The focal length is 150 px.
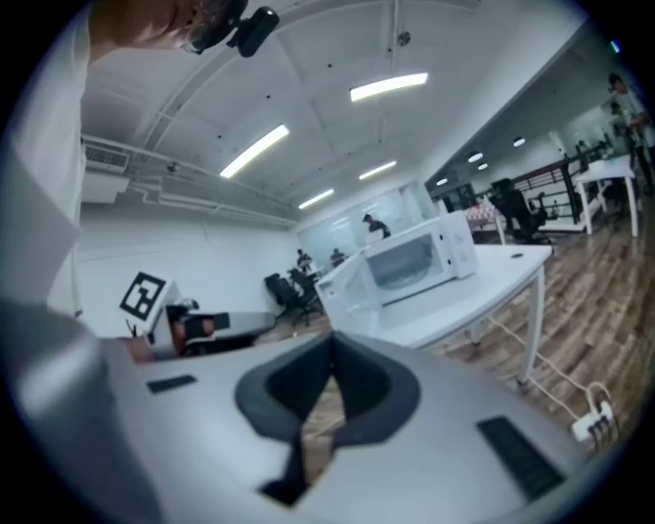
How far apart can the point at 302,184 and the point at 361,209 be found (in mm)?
2300

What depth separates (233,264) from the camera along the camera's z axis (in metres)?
3.116

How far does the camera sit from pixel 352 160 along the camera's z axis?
4.619 m

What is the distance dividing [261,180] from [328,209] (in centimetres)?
260.2

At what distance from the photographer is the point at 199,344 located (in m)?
0.126

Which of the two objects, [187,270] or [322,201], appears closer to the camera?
[187,270]

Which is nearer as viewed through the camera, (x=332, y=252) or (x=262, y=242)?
(x=262, y=242)

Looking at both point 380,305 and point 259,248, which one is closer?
point 380,305

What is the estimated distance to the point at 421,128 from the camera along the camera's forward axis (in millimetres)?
3379

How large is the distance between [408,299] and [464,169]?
571.1cm

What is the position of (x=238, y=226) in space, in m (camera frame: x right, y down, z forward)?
(-2.418, -0.780, 3.655)

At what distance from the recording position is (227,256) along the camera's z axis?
3.026 m

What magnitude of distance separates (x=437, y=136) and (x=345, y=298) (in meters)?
5.143

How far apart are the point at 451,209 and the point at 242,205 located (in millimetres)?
5267

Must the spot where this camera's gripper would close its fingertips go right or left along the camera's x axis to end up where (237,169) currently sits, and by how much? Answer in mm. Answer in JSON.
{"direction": "left", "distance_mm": 1443}

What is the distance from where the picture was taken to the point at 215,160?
2.371m

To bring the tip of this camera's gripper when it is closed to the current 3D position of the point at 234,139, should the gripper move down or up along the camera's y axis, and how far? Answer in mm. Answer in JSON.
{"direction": "up", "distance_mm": 2242}

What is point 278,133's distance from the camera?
171.8cm

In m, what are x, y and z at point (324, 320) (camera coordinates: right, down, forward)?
(-0.113, 1.179, 2.684)

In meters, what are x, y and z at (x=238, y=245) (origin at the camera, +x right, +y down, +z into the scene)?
(-2.261, -0.277, 3.446)

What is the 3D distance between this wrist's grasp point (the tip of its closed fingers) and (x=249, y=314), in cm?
10.9

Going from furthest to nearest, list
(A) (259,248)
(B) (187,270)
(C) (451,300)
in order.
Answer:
(A) (259,248)
(B) (187,270)
(C) (451,300)

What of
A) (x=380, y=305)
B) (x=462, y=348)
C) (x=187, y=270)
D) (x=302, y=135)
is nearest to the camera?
(x=380, y=305)

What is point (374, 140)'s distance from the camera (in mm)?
4102

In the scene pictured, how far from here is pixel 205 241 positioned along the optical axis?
2.614m

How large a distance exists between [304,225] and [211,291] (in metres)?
4.192

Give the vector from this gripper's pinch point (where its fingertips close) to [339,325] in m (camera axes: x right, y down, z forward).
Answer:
(0.022, 0.077, 0.166)
